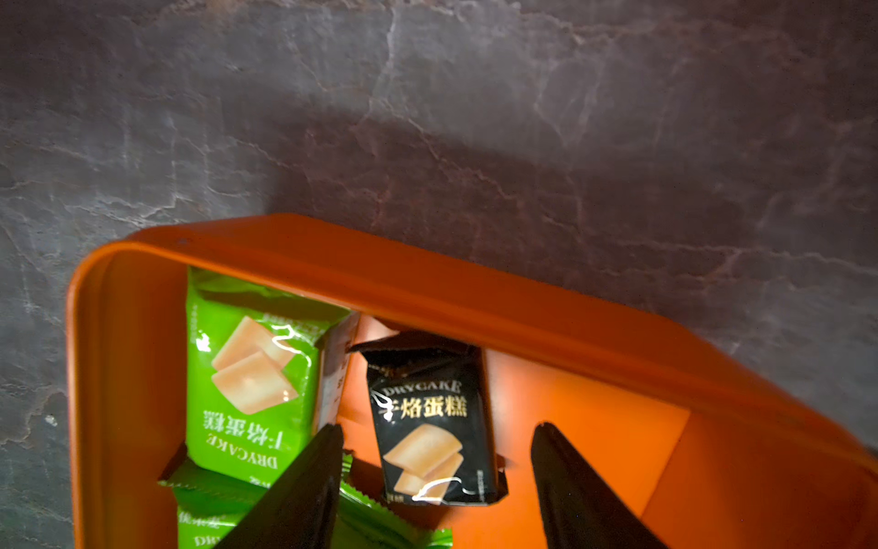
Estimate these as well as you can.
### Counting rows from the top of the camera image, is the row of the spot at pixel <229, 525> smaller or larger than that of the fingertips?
Larger

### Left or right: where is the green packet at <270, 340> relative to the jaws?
Left

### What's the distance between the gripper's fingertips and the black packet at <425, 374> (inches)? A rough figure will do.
1in

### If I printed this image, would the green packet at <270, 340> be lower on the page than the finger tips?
No

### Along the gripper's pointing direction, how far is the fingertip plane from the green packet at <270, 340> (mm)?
16mm

